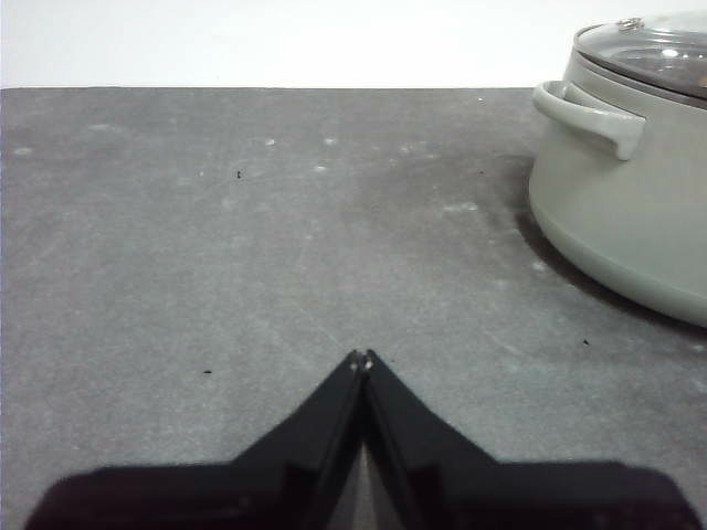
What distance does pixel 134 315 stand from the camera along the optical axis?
0.302 m

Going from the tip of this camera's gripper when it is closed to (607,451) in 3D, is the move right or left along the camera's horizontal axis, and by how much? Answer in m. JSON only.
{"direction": "right", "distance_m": 0.116}

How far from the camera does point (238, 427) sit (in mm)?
241

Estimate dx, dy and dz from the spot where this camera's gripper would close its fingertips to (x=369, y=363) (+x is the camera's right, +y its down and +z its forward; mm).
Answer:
(2, -3, -13)

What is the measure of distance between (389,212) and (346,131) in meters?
0.189

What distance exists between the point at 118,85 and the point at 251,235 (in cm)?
43.7

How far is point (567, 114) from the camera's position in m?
0.277

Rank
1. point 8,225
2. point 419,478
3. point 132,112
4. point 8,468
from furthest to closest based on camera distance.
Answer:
point 132,112 > point 8,225 > point 8,468 > point 419,478

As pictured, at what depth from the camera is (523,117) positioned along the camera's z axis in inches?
25.03

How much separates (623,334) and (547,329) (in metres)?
0.046

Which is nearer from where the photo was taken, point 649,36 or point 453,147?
point 649,36

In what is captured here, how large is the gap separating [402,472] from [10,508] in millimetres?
208

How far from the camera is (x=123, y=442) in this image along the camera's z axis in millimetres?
232

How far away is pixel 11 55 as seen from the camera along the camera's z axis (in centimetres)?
63.3

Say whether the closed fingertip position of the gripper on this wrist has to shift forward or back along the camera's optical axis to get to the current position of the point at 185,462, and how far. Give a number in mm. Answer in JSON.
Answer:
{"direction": "forward", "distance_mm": 92}

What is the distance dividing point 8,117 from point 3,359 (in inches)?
16.40

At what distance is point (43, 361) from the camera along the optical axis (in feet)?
0.882

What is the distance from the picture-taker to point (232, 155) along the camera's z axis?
50.3cm

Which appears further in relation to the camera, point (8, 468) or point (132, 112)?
point (132, 112)

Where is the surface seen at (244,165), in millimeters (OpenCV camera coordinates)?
(-113, -97, 484)

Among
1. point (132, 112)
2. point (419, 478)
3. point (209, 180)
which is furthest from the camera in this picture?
point (132, 112)

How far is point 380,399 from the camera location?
0.100 metres

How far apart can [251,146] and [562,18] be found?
496 mm

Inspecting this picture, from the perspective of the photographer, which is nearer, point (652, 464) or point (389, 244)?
point (652, 464)

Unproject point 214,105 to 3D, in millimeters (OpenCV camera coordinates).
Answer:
(-182, -199, 624)

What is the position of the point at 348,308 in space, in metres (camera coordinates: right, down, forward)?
(-0.008, 0.027, 0.316)

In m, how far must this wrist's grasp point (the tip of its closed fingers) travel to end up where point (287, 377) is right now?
0.145
